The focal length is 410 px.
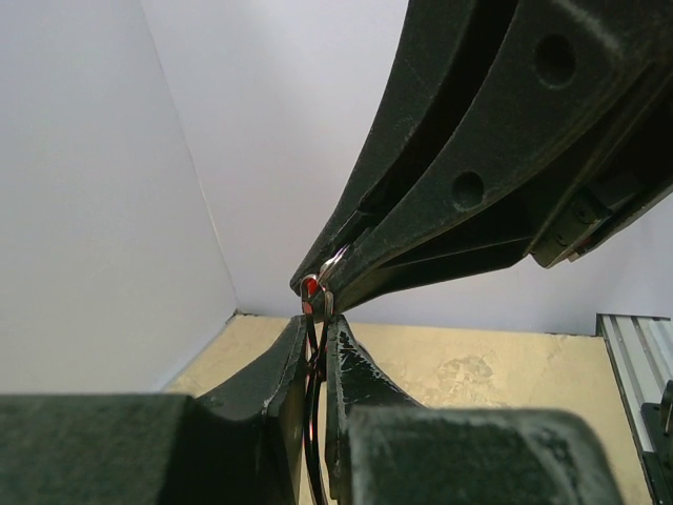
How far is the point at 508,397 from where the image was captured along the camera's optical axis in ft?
1.88

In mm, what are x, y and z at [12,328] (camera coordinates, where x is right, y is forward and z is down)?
(-437, 536, 96)

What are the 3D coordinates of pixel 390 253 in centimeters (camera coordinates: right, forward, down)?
(1.3, 11.3, -0.1)

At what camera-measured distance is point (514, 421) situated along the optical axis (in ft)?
0.11

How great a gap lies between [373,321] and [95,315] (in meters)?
0.50

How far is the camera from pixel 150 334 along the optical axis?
739mm

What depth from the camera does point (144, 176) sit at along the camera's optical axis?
72.9cm

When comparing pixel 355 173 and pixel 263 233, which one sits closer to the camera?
pixel 355 173

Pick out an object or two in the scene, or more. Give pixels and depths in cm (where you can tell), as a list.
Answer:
- keyring (312, 399)
- red tag (310, 285): 13.6 cm

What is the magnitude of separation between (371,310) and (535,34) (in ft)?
2.57

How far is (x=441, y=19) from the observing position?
0.270 feet

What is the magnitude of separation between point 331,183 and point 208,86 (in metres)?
0.29

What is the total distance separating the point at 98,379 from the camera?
644mm

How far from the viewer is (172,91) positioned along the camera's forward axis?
780 millimetres

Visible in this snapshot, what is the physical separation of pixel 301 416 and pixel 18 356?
2.079 ft

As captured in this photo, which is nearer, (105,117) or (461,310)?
(105,117)

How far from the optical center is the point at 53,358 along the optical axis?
58.3 centimetres

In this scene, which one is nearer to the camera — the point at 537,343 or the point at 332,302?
the point at 332,302
